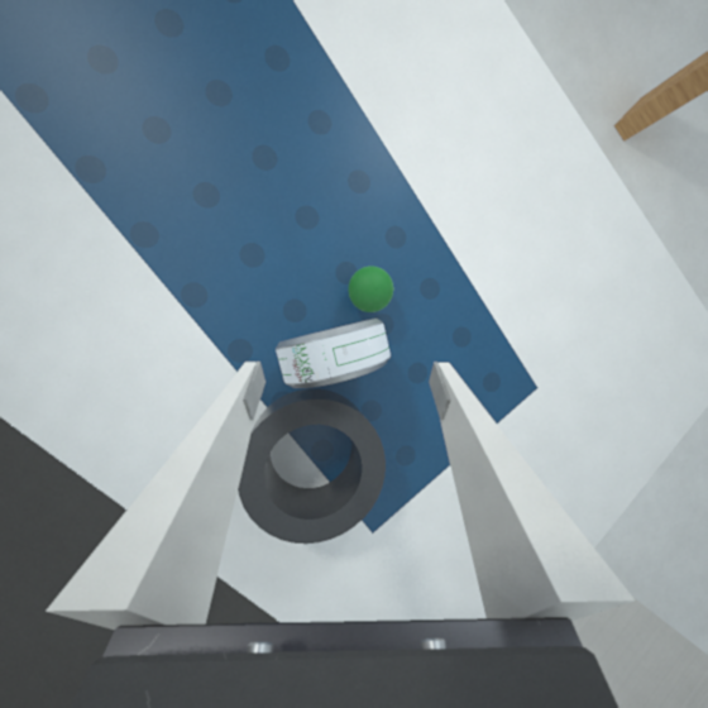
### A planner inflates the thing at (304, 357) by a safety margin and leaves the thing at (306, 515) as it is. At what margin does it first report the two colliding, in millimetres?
Roughly 12 mm

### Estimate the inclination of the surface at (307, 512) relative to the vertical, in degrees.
Roughly 1 degree

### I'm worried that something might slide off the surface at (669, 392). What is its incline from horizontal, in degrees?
Roughly 0 degrees

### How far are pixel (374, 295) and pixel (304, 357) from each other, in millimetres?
Roughly 85 mm

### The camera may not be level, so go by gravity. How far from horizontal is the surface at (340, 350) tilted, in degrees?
Roughly 0 degrees

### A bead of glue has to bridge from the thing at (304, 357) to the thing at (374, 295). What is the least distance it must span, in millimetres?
Roughly 10 mm

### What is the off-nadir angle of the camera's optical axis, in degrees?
Roughly 11 degrees

